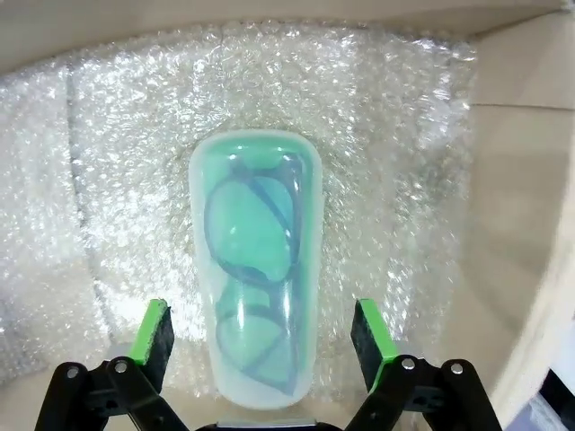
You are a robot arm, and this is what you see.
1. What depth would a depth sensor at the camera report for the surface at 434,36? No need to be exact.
About 13 cm.
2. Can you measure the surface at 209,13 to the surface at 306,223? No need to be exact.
About 10 cm.
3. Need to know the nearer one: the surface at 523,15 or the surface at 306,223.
The surface at 523,15.
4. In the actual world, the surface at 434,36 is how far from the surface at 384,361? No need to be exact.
About 14 cm.
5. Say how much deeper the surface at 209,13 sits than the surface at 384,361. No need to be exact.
About 2 cm.
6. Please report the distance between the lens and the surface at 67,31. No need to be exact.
About 10 cm.
